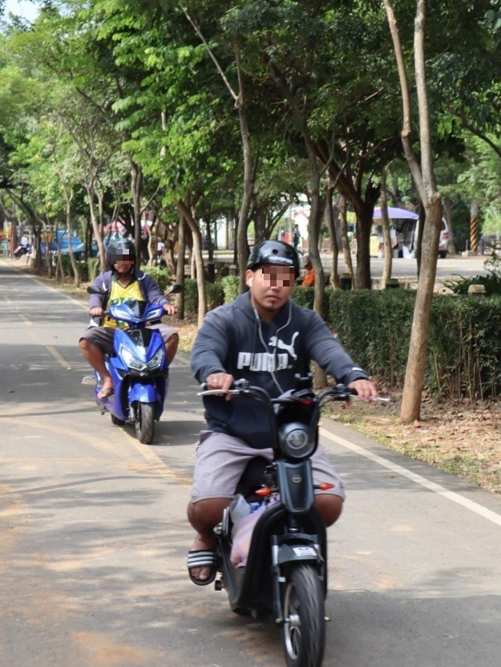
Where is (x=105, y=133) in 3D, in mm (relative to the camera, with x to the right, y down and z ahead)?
(-4212, -5793, 33310)

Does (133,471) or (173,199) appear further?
(173,199)

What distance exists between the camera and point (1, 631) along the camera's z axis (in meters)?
5.21

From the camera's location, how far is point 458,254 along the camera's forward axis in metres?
67.5

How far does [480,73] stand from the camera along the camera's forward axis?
12.1 meters

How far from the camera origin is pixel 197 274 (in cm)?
2292

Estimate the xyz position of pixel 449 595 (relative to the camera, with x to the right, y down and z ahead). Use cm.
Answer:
(99, 130, 582)

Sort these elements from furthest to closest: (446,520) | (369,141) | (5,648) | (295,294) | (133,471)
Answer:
1. (369,141)
2. (295,294)
3. (133,471)
4. (446,520)
5. (5,648)

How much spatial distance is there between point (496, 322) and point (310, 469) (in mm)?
8191

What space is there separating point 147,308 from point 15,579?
194 inches

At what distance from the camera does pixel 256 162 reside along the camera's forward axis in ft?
70.2

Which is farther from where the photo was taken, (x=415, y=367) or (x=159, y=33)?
(x=159, y=33)

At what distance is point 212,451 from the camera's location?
5.08 meters

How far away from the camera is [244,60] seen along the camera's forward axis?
16104 mm

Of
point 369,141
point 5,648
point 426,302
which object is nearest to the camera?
point 5,648

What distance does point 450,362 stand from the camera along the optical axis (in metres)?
12.6

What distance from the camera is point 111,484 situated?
8488mm

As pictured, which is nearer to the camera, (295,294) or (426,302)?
(426,302)

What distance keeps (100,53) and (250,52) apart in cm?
689

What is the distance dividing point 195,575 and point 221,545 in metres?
0.24

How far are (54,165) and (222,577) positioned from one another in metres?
38.9

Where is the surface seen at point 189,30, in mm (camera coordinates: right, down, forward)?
(-948, -4713, 17807)

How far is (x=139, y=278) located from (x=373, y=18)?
5243 millimetres
